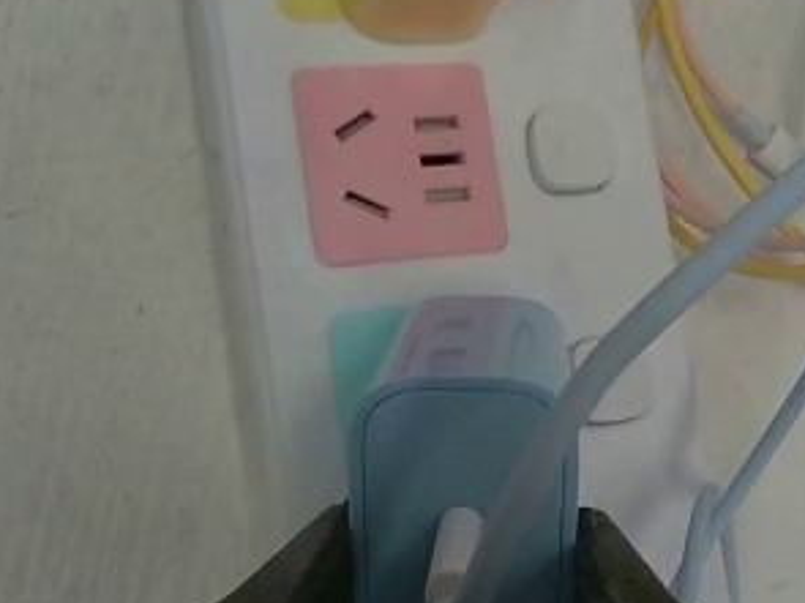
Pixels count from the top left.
**Question:** For reaching the blue plug, does the free pink socket go up or down in the picture?
**Answer:** down

**Question:** For grasp planning: is the width of the free pink socket less than 2 in? Yes or no?
**Answer:** Yes

